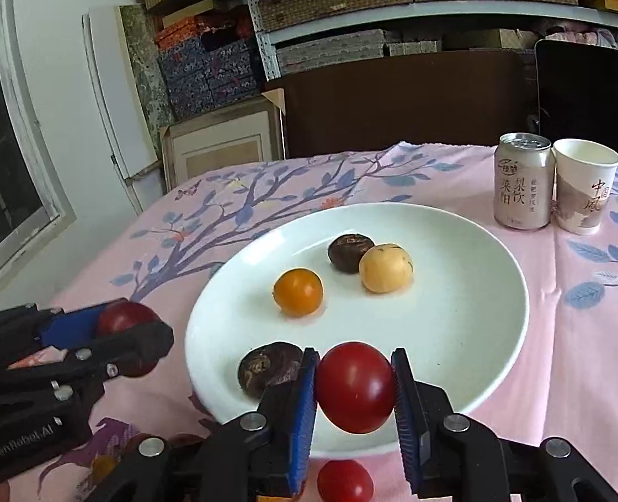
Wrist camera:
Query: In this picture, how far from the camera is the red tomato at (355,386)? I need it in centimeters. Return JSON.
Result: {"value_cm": 9.9}
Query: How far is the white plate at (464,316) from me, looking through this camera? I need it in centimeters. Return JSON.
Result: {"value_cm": 22.6}
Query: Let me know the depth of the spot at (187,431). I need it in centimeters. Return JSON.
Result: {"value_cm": 21.0}
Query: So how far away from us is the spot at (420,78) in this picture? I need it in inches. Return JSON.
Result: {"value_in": 37.2}
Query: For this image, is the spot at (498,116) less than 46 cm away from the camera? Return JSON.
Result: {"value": false}
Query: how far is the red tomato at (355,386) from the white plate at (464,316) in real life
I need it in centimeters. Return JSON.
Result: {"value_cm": 16.1}
